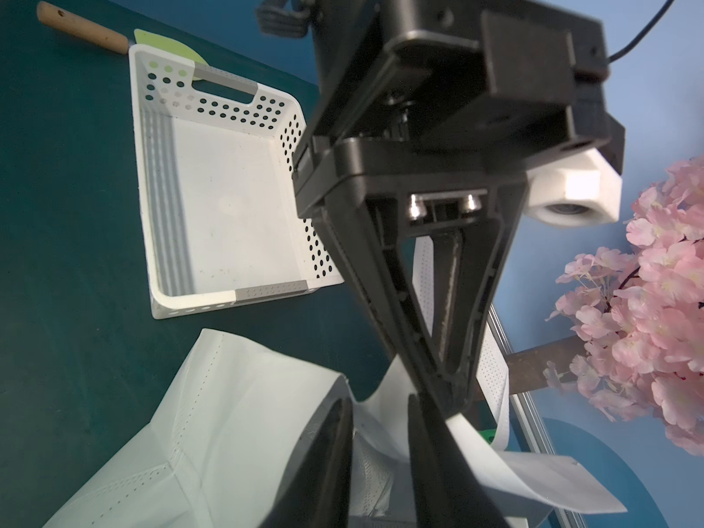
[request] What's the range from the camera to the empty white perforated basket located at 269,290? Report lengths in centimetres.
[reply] 33.1 cm
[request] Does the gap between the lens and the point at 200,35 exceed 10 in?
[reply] yes
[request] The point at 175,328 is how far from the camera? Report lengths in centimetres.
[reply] 34.1 cm
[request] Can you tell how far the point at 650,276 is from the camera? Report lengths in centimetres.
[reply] 24.8 cm
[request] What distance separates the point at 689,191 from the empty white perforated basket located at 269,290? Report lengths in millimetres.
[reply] 422 mm
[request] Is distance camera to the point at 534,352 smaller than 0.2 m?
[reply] no
